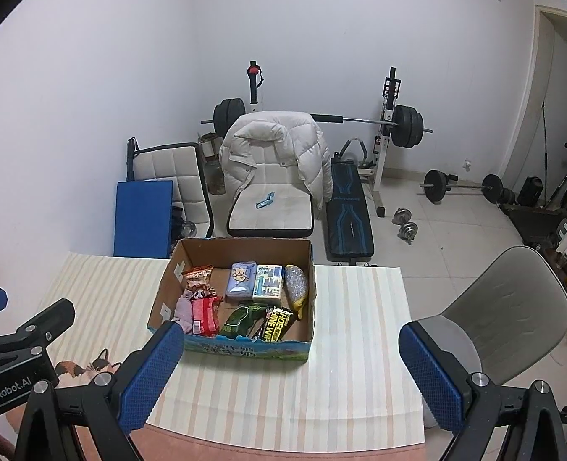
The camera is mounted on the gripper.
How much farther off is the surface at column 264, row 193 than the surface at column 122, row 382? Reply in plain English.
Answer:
Depth difference is 1.39 m.
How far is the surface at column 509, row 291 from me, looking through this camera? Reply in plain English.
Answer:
Estimated at 0.59 m.
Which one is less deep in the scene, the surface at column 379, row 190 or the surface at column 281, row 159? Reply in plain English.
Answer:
Closer: the surface at column 281, row 159
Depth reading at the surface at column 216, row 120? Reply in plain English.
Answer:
It's roughly 1.69 m from the lens.
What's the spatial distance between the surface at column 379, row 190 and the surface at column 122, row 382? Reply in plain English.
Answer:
They're about 2.32 m apart.
